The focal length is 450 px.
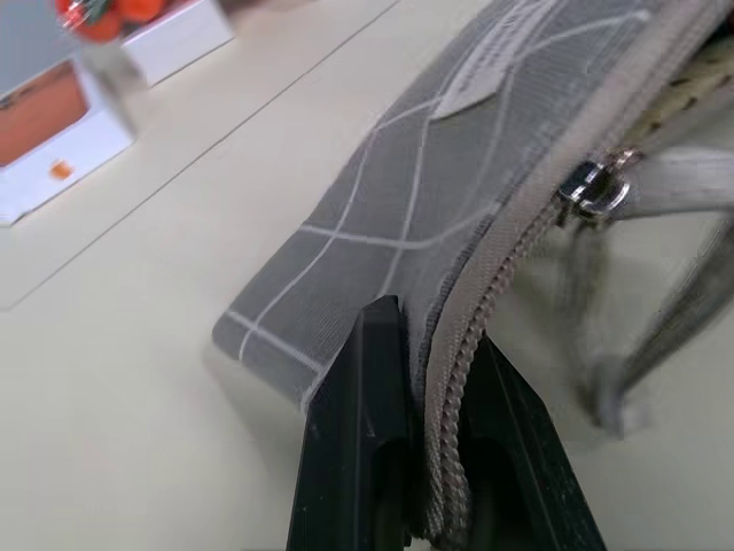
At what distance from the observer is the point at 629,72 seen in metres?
0.066

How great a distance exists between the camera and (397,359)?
0.222 ft

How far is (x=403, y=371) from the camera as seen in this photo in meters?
0.066

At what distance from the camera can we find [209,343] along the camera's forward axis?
15.9 cm

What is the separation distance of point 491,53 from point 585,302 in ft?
0.220

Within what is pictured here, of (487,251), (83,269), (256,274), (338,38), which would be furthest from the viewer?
(338,38)

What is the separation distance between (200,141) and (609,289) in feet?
0.779

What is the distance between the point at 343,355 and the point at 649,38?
66 millimetres

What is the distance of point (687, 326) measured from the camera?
104 mm

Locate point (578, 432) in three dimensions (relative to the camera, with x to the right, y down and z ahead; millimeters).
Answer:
(48, 35, 101)

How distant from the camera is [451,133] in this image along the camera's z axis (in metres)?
0.109

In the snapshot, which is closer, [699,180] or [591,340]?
[699,180]

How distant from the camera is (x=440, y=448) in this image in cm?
6.2

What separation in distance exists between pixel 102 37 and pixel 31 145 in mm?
98

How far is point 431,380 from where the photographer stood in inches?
2.56

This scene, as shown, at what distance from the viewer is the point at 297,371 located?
123mm

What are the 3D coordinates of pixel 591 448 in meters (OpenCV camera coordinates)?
(0.049, 0.038, 0.098)

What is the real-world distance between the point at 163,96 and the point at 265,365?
0.273 m

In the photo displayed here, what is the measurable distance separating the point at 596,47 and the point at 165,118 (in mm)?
297

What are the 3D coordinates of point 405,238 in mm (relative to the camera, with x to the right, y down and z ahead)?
(9, -9, 111)

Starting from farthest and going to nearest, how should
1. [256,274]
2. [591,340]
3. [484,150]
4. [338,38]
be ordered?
[338,38]
[256,274]
[591,340]
[484,150]

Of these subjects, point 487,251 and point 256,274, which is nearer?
point 487,251

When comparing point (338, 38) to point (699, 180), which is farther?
point (338, 38)
